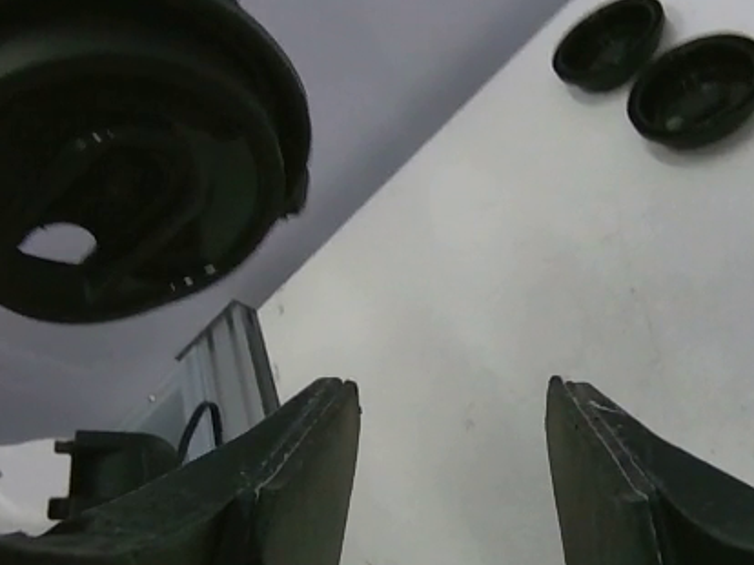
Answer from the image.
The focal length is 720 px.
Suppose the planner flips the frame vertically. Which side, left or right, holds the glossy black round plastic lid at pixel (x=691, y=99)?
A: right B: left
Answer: A
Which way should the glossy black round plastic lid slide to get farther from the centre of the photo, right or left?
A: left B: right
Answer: B
